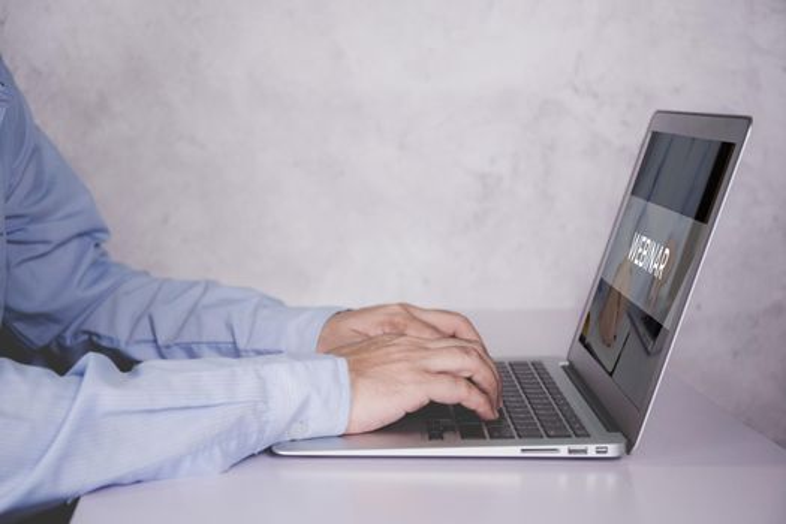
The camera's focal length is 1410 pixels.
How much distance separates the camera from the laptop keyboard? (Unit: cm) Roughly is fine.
Approx. 96 cm
